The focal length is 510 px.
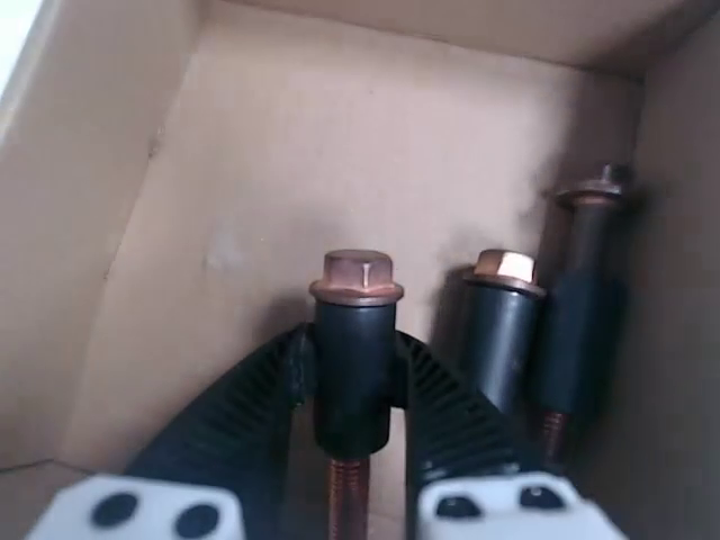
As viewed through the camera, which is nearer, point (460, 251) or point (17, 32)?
point (17, 32)

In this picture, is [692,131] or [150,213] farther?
[150,213]

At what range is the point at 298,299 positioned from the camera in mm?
149

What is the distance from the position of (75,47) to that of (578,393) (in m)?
0.15

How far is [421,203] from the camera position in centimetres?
15.4

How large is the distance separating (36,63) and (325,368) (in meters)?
0.10

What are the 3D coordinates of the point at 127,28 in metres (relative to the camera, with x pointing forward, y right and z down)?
(0.139, -0.067, -0.066)

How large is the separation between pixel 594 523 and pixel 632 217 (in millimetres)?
89

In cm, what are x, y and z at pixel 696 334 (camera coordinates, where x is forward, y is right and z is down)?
(10.0, 6.4, 1.3)

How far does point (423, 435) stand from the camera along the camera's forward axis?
0.09 meters

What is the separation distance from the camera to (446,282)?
0.484ft

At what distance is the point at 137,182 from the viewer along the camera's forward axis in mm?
159

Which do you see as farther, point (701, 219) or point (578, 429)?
point (578, 429)

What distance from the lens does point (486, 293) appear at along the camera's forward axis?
0.13m

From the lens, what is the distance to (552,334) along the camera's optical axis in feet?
0.42

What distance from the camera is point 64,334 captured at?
14.2cm

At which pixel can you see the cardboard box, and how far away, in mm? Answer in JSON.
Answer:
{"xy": [136, 225], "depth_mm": 157}
